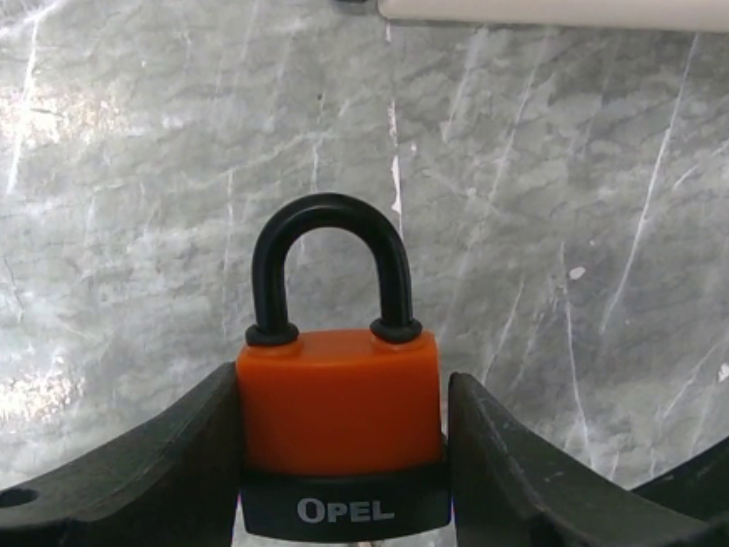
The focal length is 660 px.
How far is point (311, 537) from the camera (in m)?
0.137
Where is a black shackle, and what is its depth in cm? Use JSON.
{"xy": [326, 209], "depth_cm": 12.7}
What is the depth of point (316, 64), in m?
0.250
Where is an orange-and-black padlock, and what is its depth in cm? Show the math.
Position in the image: (345, 467)
Edges: (320, 194), (349, 541)
Apparent span = √((349 − 320)² + (541 − 194)²) = 348 px
Actual span ≈ 7.1 cm
Distance = focal length × actual span ÷ apparent span = 660 × 7.1 ÷ 348 = 13.5 cm
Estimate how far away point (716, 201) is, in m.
0.318
